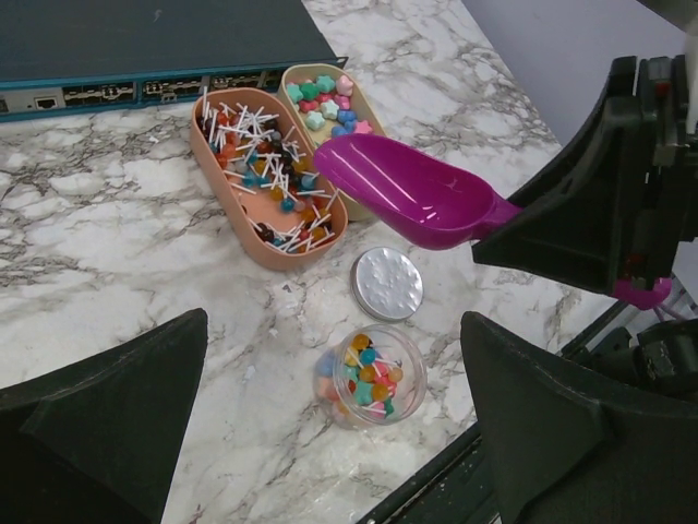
measured depth of the beige oval tray located at 290,76 - 48 centimetres
farther from lens, the surface at 453,322 or the surface at 107,304 - The surface at 453,322
lens-to-surface at 212,122 distance - 40 centimetres
the round silver lid camera distance - 45 centimetres
marble table in view - Yes
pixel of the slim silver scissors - Slim silver scissors not found
salmon oval tray (x, y) - 262,253
